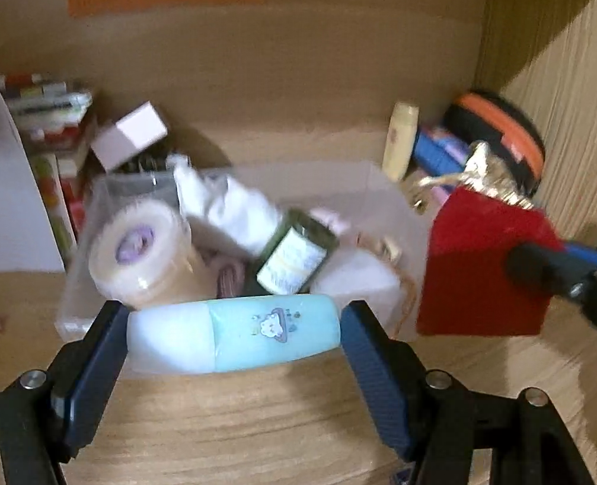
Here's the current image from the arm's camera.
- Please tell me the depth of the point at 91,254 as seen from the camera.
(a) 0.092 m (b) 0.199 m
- (b) 0.199 m
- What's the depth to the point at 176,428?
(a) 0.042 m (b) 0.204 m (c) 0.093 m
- (b) 0.204 m
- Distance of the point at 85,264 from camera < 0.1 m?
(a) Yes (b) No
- (b) No
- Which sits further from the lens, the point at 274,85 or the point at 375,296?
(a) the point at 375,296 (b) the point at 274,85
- (b) the point at 274,85
